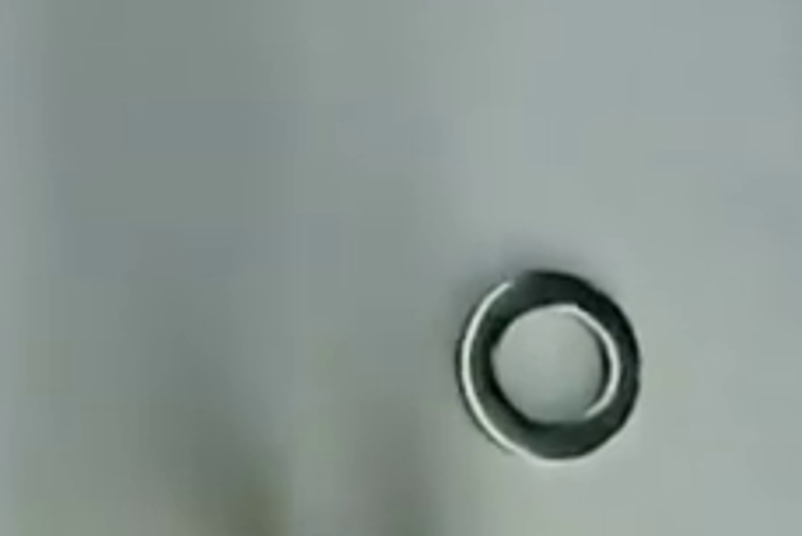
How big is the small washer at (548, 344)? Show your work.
Real span ≈ 3.4 cm
Edge pixels: (548, 271), (548, 460)
Span in the image = 460 − 271 = 189 px
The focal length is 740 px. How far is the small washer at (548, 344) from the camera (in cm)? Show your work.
Distance from the camera = focal length × real span / span in the image = 740 × 3.4 / 189 = 13.3 cm
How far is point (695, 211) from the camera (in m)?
0.136
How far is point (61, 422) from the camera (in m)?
0.126
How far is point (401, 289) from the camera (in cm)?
13.2
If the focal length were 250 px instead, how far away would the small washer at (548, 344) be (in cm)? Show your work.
Distance from the camera = focal length × real span / span in the image = 250 × 3.4 / 189 = 4.5 cm
